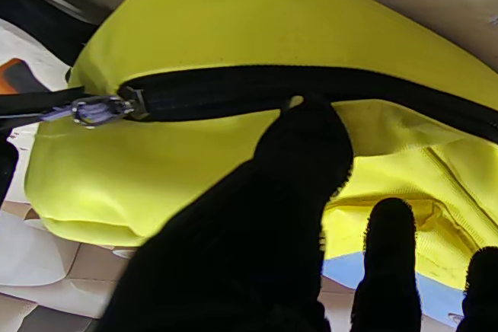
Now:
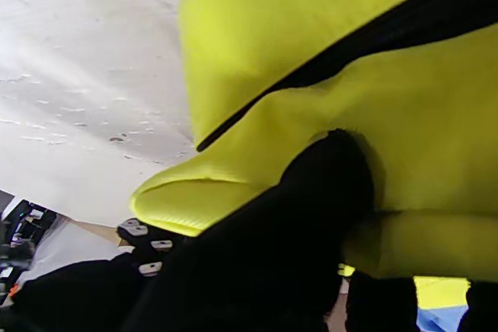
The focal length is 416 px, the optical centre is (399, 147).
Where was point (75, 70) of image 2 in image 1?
out of view
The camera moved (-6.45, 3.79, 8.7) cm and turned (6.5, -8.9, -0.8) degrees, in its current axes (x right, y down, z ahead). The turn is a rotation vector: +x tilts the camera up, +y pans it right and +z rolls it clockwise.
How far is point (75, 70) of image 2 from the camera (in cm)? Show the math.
Match in image 1: out of view, so can't triangulate
Estimated depth ~ 27.0 cm
